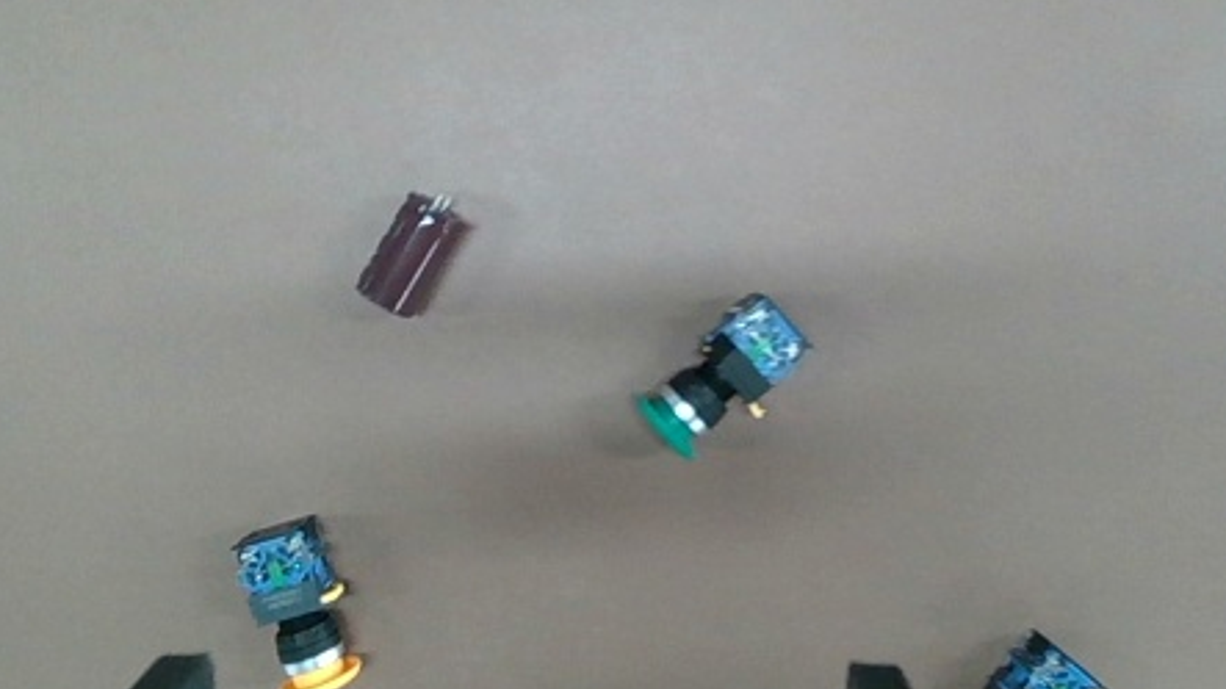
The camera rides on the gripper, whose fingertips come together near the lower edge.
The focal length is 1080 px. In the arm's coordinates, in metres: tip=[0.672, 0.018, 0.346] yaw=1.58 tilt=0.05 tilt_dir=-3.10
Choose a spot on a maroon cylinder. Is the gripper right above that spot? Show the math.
Maroon cylinder: at (402, 275)
Going straight down, the gripper lands at: (582, 374)
Gap right in the image ≈ -0.079 m
Gap up in the image ≈ 0.050 m
Image right, in the arm's axes = (cos(yaw), sin(yaw)) = (cos(1.58), sin(1.58)) = (-0.009, 1.000)
Image up, in the arm's axes = (-sin(yaw), cos(yaw)) = (-1.000, -0.009)
Move = gap right * image right + gap up * image up = -0.079 * (-0.009, 1.000) + 0.050 * (-1.000, -0.009) = (-0.049, -0.079) m
Goal = tip + move = (0.672, 0.018) + (-0.049, -0.079) = (0.623, -0.061) m
Length of the move = sqrt((-0.049)^2 + (-0.079)^2) = 0.093 m
Lined up (within 0.02 m)? 0.093 >= 0.02, so no
